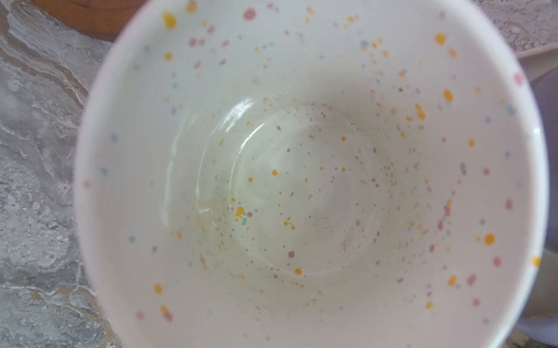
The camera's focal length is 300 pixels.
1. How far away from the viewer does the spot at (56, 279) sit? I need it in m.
0.178
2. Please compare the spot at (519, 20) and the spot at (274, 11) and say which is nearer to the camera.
spot at (274, 11)
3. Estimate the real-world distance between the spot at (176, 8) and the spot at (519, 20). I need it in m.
0.188
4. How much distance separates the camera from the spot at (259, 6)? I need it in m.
0.065
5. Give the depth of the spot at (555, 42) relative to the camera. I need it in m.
0.157
